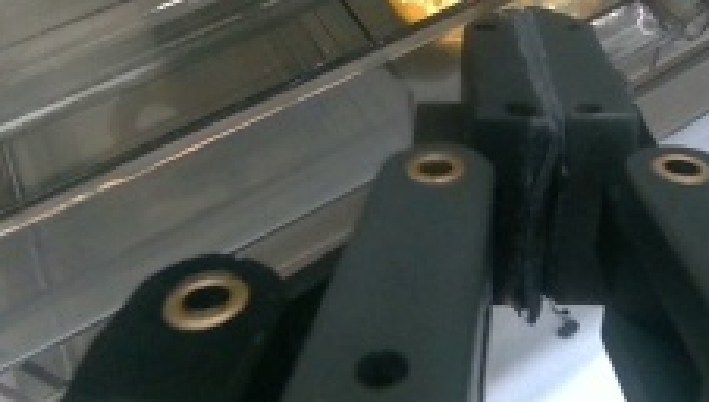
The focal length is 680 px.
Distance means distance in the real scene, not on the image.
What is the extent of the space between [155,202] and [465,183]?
55mm

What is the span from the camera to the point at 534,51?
0.098 metres

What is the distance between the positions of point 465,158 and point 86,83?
1.92 inches

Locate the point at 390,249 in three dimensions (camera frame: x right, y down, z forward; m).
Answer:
(0.004, 0.005, 0.069)

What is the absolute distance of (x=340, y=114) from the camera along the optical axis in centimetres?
10.7

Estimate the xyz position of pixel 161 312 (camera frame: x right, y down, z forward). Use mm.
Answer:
(-17, 10, 67)

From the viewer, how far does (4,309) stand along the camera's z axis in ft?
0.370

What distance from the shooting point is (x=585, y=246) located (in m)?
0.088

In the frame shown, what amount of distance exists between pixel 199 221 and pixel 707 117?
150mm

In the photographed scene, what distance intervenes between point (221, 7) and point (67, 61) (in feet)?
0.067

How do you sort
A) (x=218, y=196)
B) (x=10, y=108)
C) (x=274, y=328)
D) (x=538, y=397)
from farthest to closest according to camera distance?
(x=538, y=397), (x=218, y=196), (x=10, y=108), (x=274, y=328)

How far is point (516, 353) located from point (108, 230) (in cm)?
9.9

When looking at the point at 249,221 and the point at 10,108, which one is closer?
the point at 10,108

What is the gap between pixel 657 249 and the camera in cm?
6.7

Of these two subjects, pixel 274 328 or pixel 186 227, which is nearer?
pixel 274 328

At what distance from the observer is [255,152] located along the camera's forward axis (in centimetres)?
11.4

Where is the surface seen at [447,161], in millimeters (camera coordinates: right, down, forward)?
(11, -5, 82)

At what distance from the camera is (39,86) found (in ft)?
0.298

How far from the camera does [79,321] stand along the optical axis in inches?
4.81

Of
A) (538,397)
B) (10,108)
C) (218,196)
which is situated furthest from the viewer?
(538,397)

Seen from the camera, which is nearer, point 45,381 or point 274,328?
point 274,328

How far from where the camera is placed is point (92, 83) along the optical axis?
0.091 metres

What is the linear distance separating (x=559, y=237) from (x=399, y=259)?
0.030 meters
